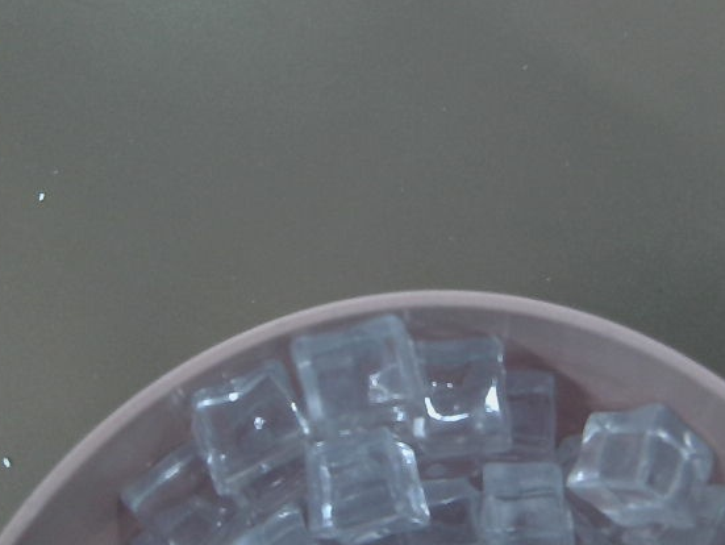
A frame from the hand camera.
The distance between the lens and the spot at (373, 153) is 0.24 metres.
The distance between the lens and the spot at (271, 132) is 0.24 metres.
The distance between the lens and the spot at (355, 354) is 0.13 metres.
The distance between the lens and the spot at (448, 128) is 0.24 metres.
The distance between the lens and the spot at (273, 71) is 0.24 metres.
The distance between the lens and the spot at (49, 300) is 0.22 metres.
